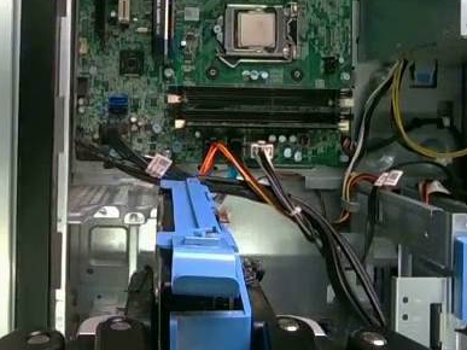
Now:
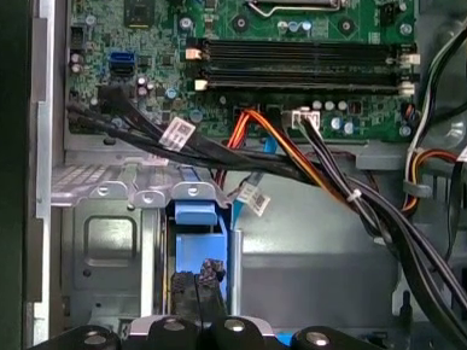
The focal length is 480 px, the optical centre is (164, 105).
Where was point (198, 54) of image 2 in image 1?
[178, 99]
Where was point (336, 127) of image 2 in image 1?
[287, 155]
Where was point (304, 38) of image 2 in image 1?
[263, 84]
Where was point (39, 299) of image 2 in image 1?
[59, 287]
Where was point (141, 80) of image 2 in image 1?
[133, 118]
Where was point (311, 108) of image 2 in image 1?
[267, 141]
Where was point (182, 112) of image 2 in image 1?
[166, 144]
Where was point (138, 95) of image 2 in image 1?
[130, 131]
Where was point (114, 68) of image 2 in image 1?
[111, 109]
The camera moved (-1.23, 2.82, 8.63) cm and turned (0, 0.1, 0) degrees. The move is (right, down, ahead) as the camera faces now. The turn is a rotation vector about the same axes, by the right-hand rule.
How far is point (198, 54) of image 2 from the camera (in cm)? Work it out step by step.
Match in image 1: (178, 99)
Lens distortion: small
Corrected for the turn = (178, 99) rotated by (0, -0.1, 0) degrees = (177, 99)
Shift in y = 99 - 54 = 45 px
Pixels from centre = 99 - 105 = -6 px
Depth = (focal length * move down - pixels from centre * move ahead) / shift = (480 * 2.82 - (-6) * 8.63) / 45 = (1353.6 - (-51.78)) / 45 = 1405.38 / 45 = 31.2 cm
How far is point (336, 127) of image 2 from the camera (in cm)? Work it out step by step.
Match in image 1: (287, 155)
Lens distortion: small
Corrected for the turn = (287, 155) rotated by (0, -0.1, 0) degrees = (286, 155)
Shift in x = 286 - 336 = -50 px
Pixels from centre = 286 - 164 = 122 px
Depth = (focal length * move right - pixels from centre * move ahead) / shift = (480 * (-1.23) - 122 * 8.63) / (-50) = (-590.4 - 1052.86) / (-50) = -1643.26 / (-50) = 32.9 cm
